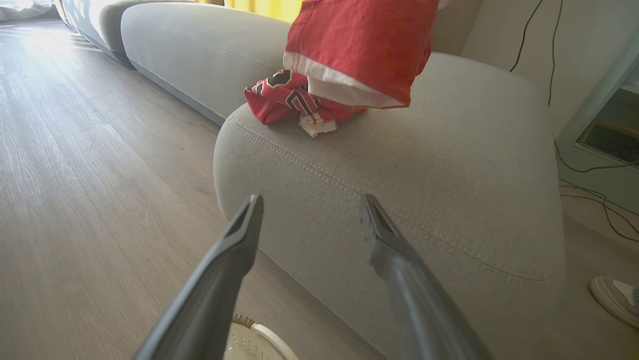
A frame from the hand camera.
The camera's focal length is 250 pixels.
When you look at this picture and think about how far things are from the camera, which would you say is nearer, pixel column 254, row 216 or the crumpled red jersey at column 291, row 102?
pixel column 254, row 216
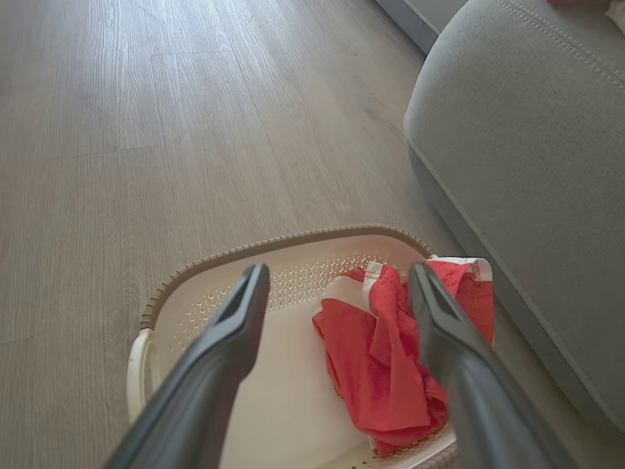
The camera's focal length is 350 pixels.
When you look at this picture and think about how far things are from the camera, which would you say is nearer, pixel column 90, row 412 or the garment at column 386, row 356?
garment at column 386, row 356
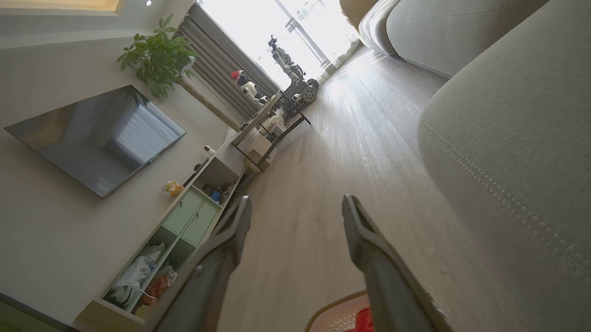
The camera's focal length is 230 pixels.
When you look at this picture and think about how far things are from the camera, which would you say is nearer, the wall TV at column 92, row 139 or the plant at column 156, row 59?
wall TV
